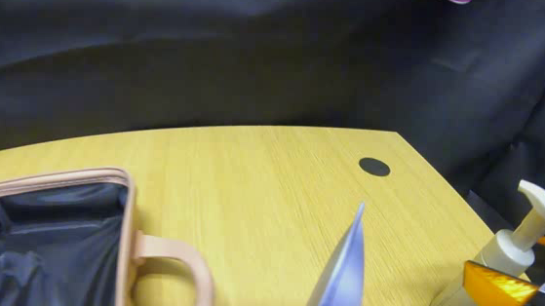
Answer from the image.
Work out how far pixel (78, 143) is from the camera's viewpoint.
Answer:
Roughly 46.7 cm
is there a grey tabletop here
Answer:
Nope
Depth estimate for pixel (74, 277), please.
Answer:
Roughly 24.3 cm
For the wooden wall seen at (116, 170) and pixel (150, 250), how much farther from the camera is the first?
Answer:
I can't spot any wooden wall.
Work out how far the tabletop seen at (269, 189) is from the camera's viewpoint.
Answer:
Roughly 41.0 cm
